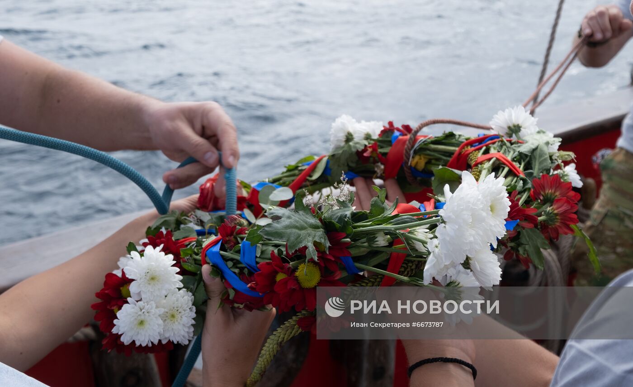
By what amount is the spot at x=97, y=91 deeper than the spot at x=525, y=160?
~20.2 cm
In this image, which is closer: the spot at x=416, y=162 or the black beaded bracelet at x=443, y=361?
The black beaded bracelet at x=443, y=361
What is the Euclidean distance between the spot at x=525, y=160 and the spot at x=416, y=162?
~12.6 cm
